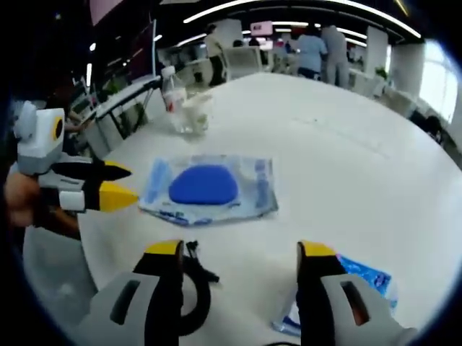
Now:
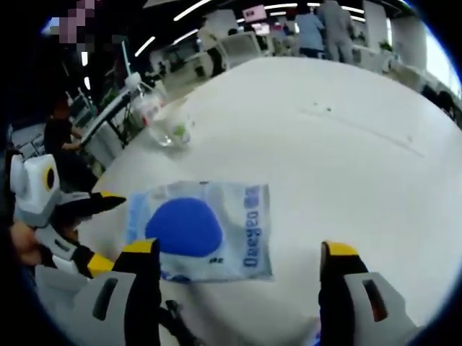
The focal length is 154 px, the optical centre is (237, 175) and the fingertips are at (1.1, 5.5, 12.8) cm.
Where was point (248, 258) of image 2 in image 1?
[259, 202]
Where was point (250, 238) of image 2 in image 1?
[260, 190]
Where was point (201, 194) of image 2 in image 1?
[220, 162]
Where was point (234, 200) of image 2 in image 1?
[247, 167]
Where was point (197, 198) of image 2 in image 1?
[216, 165]
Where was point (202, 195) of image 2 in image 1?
[221, 163]
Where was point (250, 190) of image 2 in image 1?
[259, 161]
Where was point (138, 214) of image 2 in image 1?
[159, 178]
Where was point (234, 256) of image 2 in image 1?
[248, 202]
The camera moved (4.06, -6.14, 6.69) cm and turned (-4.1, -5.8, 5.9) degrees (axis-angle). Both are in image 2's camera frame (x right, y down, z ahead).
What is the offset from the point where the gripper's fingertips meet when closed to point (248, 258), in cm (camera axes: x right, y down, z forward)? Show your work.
Match in image 1: (259, 202)
Lens distortion: too large to triangulate
Depth by eye ≈ 12.9 cm
Right of the camera ≈ 1.0 cm
Down from the camera ≈ 7.8 cm
From the fingertips = (right, down, depth) - fingertips = (1.0, 7.8, 12.9) - (1.1, 5.5, 12.8) = (-0.1, 2.3, 0.1) cm
Between the fingers? no
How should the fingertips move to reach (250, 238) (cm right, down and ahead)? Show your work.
Match in image 1: (260, 190)
Lens distortion: too large to triangulate
Depth by eye ≈ 13.7 cm
Right of the camera ≈ 1.2 cm
Down from the camera ≈ 6.0 cm
From the fingertips = (right, down, depth) - fingertips = (1.2, 6.0, 13.7) - (1.1, 5.5, 12.8) = (0.1, 0.5, 0.9) cm
Between the fingers? maybe
